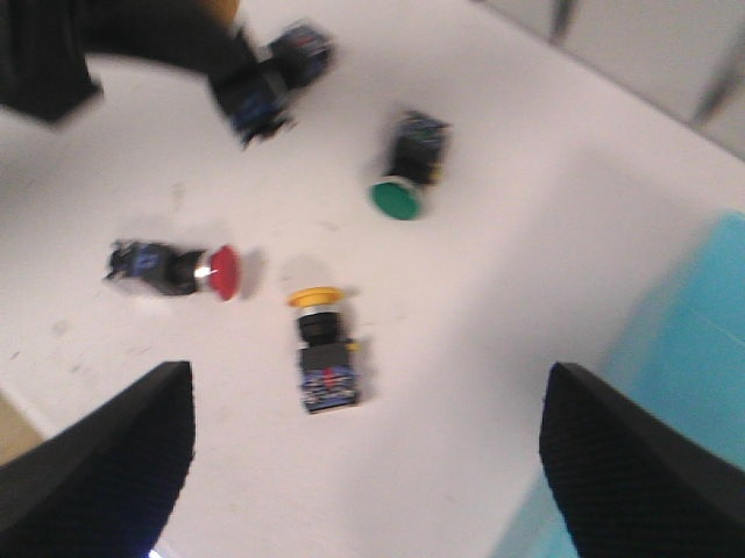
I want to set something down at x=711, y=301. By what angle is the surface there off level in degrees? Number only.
88
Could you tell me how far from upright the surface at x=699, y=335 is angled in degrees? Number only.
88
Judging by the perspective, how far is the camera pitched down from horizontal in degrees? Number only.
71
